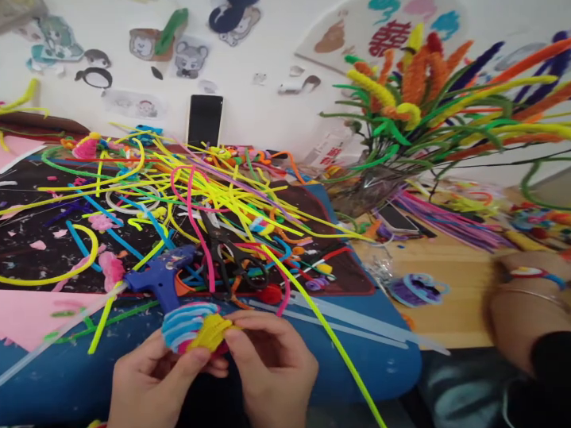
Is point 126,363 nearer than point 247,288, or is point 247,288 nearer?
point 126,363

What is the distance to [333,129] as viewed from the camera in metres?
0.682

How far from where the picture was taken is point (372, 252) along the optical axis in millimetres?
581

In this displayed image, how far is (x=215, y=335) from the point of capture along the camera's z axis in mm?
197

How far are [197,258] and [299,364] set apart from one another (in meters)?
0.179

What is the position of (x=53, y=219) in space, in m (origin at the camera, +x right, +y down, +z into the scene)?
(-0.308, 0.012, 0.260)

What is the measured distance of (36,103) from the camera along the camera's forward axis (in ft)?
1.224

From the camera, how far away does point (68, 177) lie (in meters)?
0.316

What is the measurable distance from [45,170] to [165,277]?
0.317 metres

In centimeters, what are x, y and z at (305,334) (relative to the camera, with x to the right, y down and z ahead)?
(1.8, 18.9, 33.5)

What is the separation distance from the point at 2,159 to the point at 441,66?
0.640 metres

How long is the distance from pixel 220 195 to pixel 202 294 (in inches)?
8.84

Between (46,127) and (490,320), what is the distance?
3.067 feet

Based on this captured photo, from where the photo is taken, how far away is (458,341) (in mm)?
516

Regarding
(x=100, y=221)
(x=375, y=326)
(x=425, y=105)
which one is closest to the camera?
(x=100, y=221)

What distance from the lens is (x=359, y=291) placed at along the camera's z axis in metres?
0.425

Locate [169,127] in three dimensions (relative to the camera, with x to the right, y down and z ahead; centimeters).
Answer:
(-25.2, -26.5, 51.9)

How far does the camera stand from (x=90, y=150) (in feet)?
1.182

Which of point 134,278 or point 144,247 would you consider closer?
point 134,278

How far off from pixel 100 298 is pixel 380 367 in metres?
0.347

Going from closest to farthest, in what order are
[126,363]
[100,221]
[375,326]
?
[126,363]
[100,221]
[375,326]

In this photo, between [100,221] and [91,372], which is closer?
[91,372]

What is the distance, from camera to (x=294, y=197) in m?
0.538
